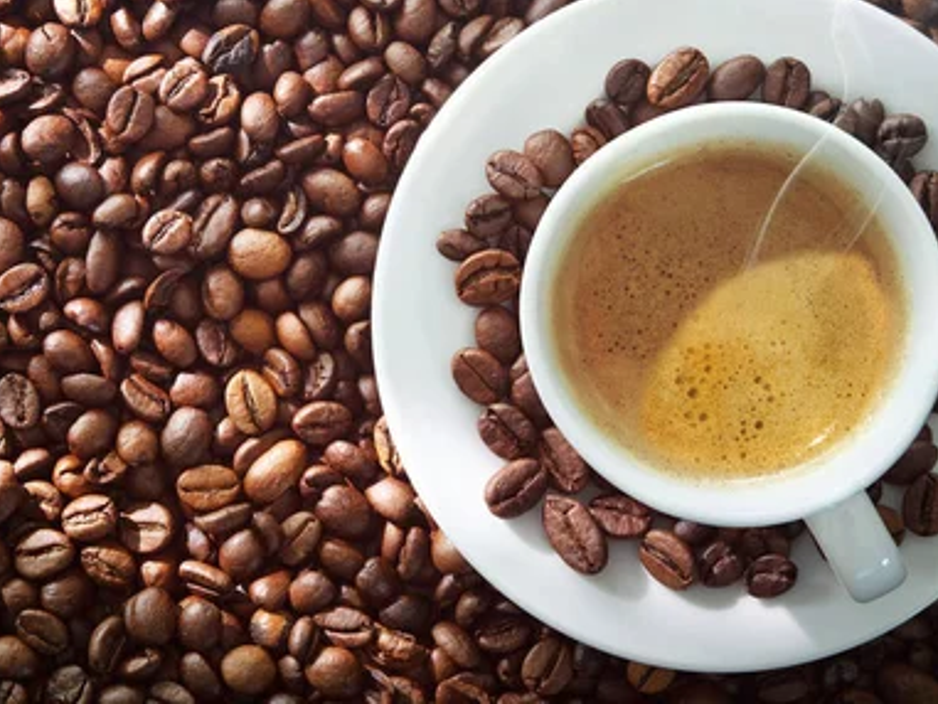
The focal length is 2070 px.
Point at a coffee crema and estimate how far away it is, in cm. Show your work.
Position in the image: (729, 311)
Endpoints: (555, 336), (902, 289)
Size in the image = sqrt((902 - 555)^2 + (336 - 289)^2) = 350 px
Real size: about 5.9 cm
Distance = focal length * real size / size in the image = 2070 * 5.9 / 350 = 34.9 cm
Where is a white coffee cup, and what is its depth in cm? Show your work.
Position in the image: (840, 464)
Endpoints: (648, 124), (889, 587)
Size in the image = sqrt((889 - 648)^2 + (587 - 124)^2) = 522 px
Real size: about 8.4 cm
Distance = focal length * real size / size in the image = 2070 * 8.4 / 522 = 33.3 cm
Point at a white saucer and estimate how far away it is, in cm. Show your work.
Position in the image: (560, 102)
Endpoints: (501, 589), (929, 43)
Size in the image = sqrt((929 - 501)^2 + (589 - 43)^2) = 694 px
Real size: about 12.0 cm
Distance = focal length * real size / size in the image = 2070 * 12.0 / 694 = 35.8 cm
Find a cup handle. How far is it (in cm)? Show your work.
Position in the image: (857, 547)
Endpoints: (833, 505), (887, 592)
Size in the image = sqrt((887 - 833)^2 + (592 - 505)^2) = 102 px
Real size: about 1.6 cm
Distance = focal length * real size / size in the image = 2070 * 1.6 / 102 = 32.5 cm
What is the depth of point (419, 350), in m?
0.361
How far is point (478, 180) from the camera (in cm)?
36.2
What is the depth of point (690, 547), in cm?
36.7
